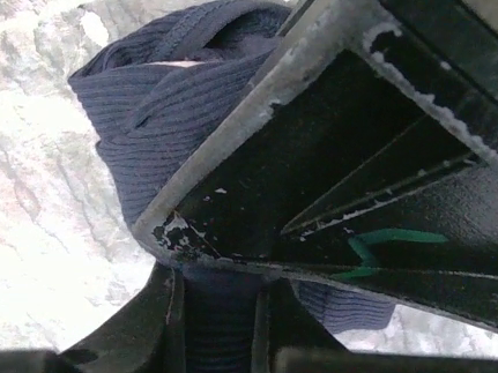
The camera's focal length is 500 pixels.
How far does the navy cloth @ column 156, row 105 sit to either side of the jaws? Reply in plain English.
Laterally, the navy cloth lies away from the gripper tips by 1.3 centimeters left.
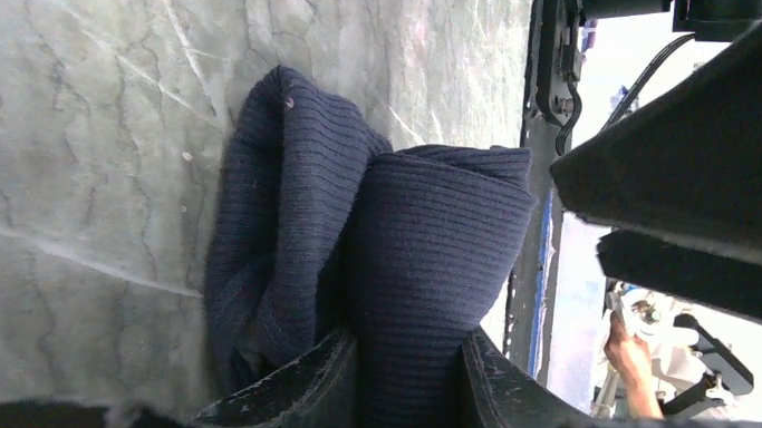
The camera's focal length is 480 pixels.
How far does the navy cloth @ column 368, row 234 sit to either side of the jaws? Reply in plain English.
Laterally, the navy cloth lies away from the gripper tips by 0.9 centimeters left.
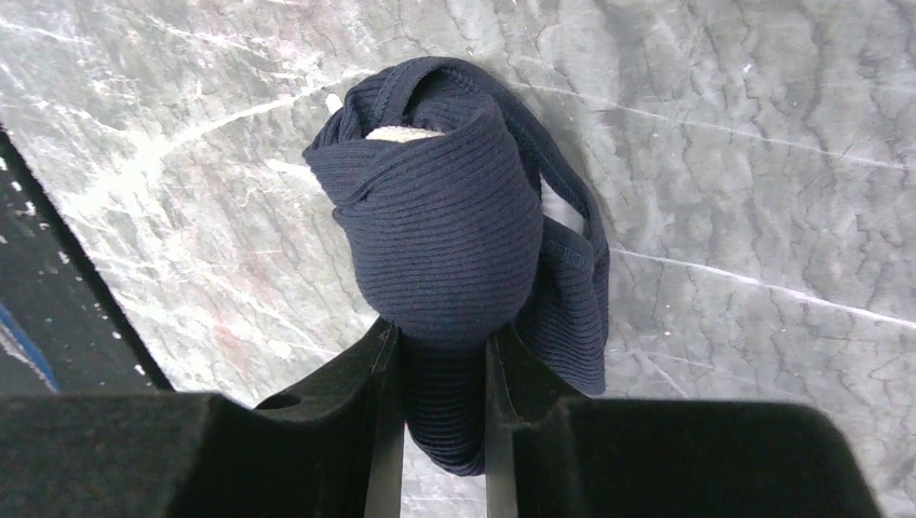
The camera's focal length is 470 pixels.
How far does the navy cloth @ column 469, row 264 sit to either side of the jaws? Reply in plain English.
Laterally, the navy cloth lies away from the gripper tips by 0.6 centimeters right.
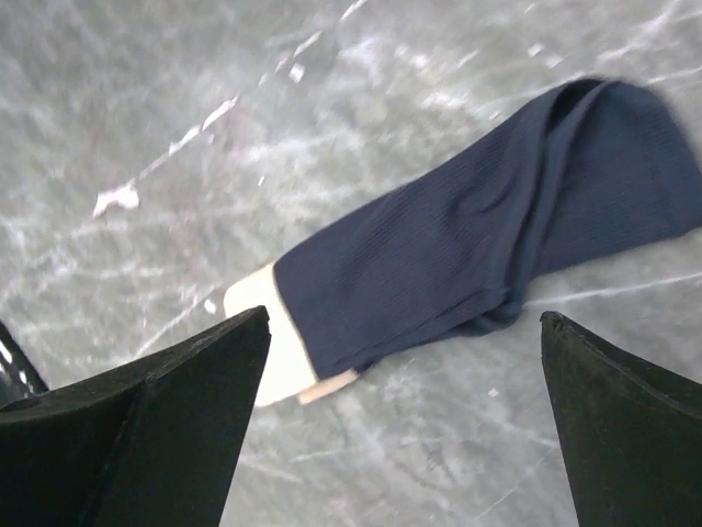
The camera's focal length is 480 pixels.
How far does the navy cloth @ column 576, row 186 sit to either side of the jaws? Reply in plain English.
Laterally, the navy cloth lies away from the gripper tips by 7.9 centimeters right.
